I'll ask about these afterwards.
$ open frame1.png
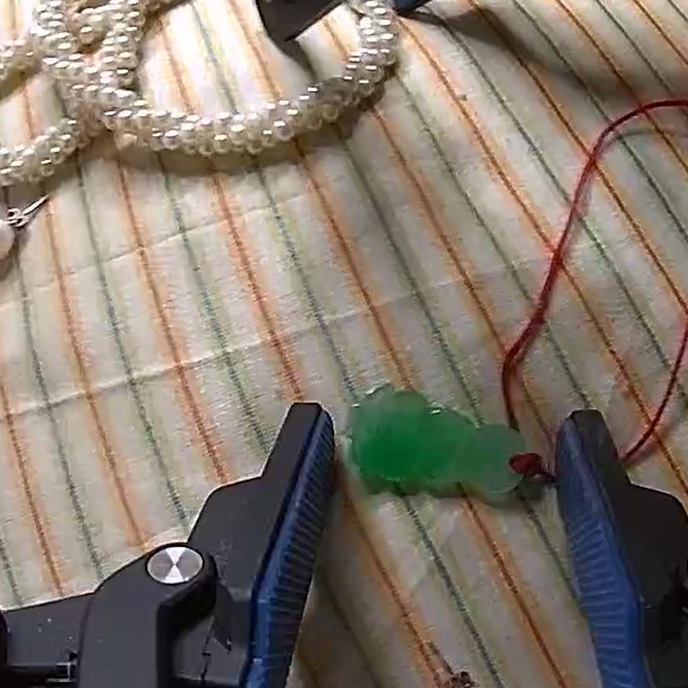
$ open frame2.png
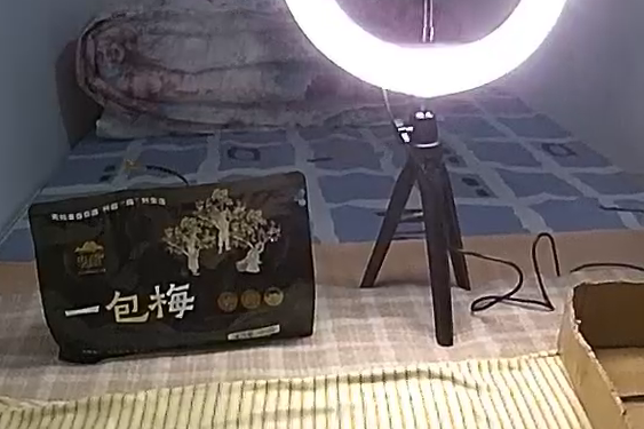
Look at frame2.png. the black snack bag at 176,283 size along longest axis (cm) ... 23.8
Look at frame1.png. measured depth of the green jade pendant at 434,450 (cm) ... 12.1
